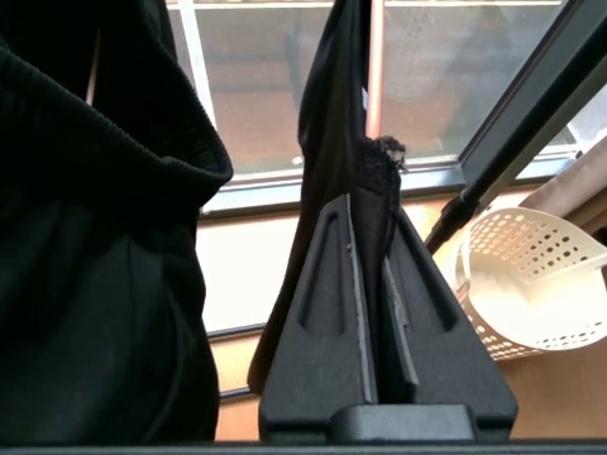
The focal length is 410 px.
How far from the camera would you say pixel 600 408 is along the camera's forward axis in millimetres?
1076

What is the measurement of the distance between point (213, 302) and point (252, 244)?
0.691 ft

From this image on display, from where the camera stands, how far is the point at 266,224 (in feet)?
4.308

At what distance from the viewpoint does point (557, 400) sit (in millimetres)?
1085

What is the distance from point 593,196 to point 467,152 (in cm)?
38.4

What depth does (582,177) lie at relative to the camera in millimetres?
927

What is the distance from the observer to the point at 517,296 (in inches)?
44.36

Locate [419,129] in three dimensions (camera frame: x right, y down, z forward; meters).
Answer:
(0.328, -0.278, 1.135)

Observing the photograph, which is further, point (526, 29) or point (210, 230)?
point (210, 230)

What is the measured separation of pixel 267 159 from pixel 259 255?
29.0 cm

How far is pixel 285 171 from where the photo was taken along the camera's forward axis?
1.292 m

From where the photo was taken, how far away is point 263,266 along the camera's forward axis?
48.99 inches

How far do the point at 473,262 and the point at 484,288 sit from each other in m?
0.084

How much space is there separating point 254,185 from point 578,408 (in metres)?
1.143

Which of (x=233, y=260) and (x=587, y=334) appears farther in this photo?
(x=233, y=260)

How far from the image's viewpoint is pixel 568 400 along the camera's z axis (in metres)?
1.083

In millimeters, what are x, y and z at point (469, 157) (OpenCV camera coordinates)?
(523, -221, 1249)

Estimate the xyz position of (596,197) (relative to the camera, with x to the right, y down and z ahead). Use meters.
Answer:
(0.736, -0.075, 0.970)

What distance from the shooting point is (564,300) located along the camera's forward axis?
984mm

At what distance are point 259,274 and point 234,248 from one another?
0.119m
